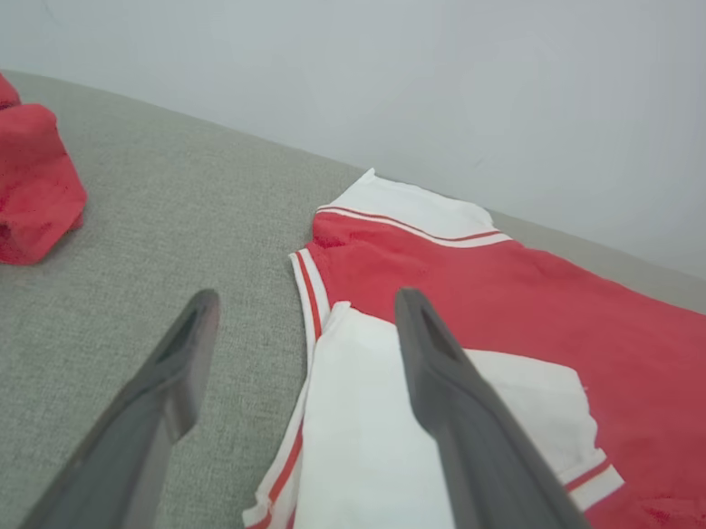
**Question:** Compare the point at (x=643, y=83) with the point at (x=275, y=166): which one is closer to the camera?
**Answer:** the point at (x=275, y=166)

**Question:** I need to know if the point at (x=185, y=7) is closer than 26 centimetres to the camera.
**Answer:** nope

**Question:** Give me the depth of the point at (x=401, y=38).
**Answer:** 53.8 centimetres

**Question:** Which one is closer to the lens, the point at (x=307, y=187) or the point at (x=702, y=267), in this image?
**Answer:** the point at (x=307, y=187)

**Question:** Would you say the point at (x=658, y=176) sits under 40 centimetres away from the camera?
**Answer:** nope

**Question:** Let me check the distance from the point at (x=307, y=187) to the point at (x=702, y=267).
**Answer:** 73.4 centimetres

